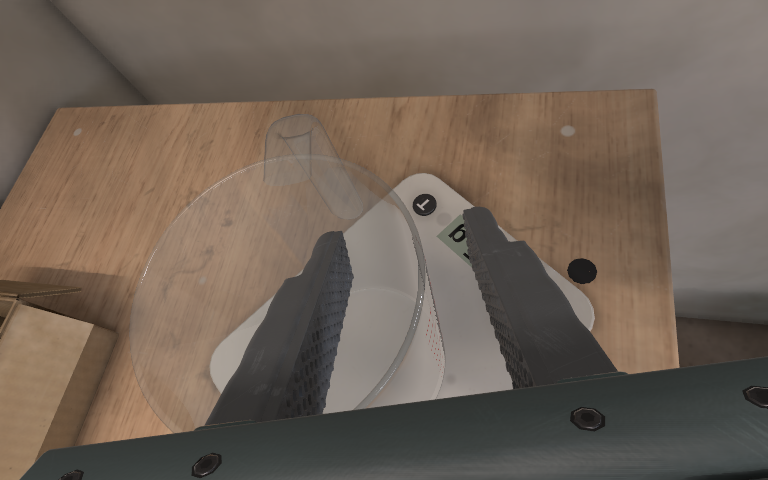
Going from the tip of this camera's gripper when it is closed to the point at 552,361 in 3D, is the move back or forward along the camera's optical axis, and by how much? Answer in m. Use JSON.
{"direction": "back", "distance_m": 0.112}

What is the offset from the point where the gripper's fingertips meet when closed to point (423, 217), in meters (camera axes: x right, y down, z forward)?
(0.019, -0.018, 0.131)

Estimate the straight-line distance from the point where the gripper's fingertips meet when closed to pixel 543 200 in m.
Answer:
0.17

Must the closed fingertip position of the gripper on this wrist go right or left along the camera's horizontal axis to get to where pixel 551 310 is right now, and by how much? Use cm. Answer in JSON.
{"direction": "right", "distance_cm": 3.1}

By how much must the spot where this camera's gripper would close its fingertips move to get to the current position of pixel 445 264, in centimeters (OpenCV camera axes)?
(3.2, 1.5, 11.1)

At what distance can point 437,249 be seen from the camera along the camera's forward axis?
0.33 metres

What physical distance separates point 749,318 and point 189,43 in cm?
121.8

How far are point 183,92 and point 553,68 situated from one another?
479mm

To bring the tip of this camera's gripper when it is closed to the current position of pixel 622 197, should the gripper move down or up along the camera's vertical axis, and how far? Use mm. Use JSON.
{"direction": "up", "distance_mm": 32}

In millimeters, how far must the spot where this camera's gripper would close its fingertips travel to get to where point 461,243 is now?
123

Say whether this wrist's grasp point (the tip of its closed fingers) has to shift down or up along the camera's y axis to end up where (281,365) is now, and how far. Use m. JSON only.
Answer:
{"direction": "down", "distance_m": 0.029}

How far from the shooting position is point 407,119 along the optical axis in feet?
1.33

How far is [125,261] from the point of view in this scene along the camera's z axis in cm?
41.1

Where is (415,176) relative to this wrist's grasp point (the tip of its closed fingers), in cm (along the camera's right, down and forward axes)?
(1.4, -5.1, 14.8)

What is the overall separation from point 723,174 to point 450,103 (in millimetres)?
430

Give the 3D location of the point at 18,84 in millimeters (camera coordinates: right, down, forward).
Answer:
(-393, -167, 496)

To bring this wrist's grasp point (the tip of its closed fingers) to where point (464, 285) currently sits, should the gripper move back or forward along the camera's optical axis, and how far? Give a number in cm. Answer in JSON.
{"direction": "forward", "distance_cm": 10.1}

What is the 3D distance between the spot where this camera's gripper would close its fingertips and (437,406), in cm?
13.5

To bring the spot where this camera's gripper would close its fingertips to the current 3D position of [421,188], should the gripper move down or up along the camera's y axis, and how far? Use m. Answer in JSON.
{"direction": "up", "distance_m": 0.041}

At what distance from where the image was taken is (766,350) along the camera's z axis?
3.352 feet
